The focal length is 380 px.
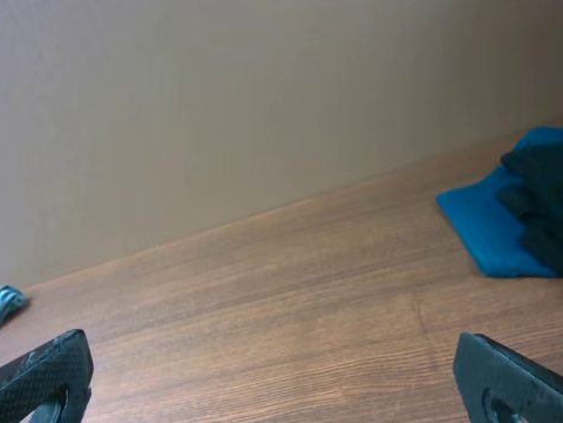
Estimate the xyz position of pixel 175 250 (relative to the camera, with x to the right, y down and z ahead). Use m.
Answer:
(-0.173, 0.064, 0.621)

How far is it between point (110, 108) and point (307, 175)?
311mm

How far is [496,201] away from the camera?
0.41 meters

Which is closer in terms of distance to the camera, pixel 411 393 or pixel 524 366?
pixel 524 366

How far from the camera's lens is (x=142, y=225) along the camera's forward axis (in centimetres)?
65.1

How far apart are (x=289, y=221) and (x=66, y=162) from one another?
36.4 cm

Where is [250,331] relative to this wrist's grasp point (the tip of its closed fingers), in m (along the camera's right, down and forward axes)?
(-0.031, 0.088, 0.292)

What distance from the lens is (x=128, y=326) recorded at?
47.3cm

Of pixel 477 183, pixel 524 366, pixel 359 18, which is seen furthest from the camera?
pixel 359 18

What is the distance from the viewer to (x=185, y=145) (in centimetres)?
58.2

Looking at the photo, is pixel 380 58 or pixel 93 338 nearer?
pixel 93 338

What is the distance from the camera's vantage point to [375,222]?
0.48 m

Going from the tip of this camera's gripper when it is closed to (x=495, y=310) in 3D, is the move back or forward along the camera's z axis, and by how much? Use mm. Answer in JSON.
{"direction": "forward", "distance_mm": 214}

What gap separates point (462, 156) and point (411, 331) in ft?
1.12

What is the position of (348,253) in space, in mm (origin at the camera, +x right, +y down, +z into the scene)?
(79, 49, 449)

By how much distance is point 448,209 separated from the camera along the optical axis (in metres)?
0.44

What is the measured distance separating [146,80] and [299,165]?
0.26 metres

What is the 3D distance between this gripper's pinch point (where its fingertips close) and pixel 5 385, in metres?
0.06

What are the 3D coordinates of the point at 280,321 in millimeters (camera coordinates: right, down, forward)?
(-1, 111, 386)

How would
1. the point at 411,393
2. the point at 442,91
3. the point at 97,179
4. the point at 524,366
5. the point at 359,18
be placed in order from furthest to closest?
the point at 97,179, the point at 442,91, the point at 359,18, the point at 411,393, the point at 524,366

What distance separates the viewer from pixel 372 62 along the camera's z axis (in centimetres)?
52.2

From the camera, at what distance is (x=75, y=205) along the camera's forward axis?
63.5 cm

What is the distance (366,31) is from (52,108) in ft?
1.52

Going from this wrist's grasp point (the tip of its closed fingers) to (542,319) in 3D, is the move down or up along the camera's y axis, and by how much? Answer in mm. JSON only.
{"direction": "down", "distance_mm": 47}

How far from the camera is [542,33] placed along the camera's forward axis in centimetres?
50.1

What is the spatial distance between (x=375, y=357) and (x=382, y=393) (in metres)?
0.03

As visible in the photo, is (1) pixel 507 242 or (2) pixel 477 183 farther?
(2) pixel 477 183
